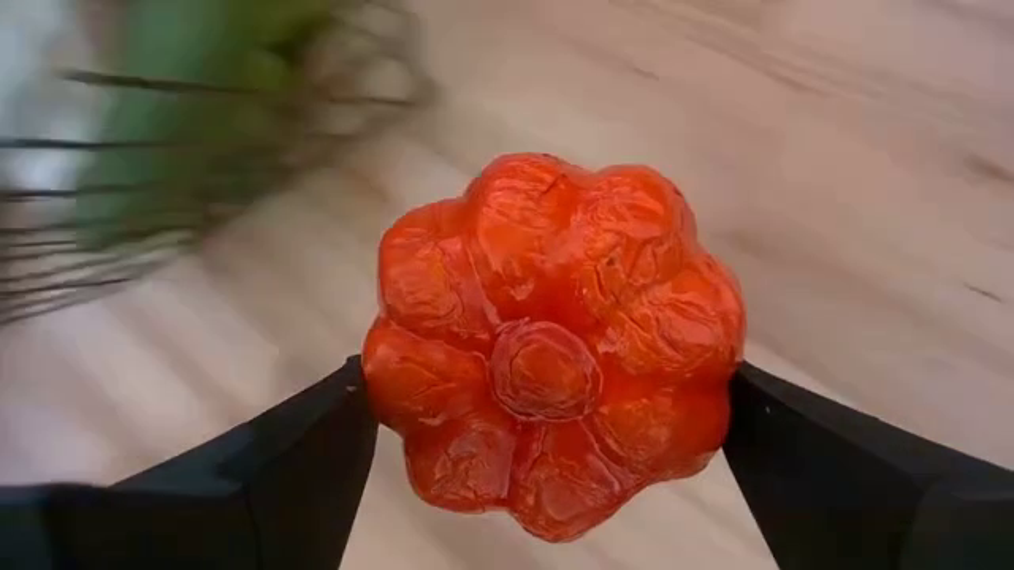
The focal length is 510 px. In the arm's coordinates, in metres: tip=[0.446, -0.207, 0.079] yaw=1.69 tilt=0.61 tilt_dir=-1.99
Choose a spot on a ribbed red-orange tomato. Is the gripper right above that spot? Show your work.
Ribbed red-orange tomato: pixel (550, 344)
Where the gripper would land: (553, 376)
Error right in the image: about 0.009 m
Error up in the image: about 0.011 m
Image right, in the arm's axes = (cos(yaw), sin(yaw)) = (cos(1.69), sin(1.69)) = (-0.119, 0.993)
Image up, in the arm's axes = (-sin(yaw), cos(yaw)) = (-0.993, -0.119)
Move = error right * image right + error up * image up = 0.009 * (-0.119, 0.993) + 0.011 * (-0.993, -0.119) = (-0.012, 0.008) m
New position = tip + move = (0.446, -0.207) + (-0.012, 0.008) = (0.434, -0.199) m
Length of the move = sqrt((-0.012)^2 + 0.008^2) = 0.014 m
Lined up (within 0.02 m)? 0.014 < 0.02, so yes
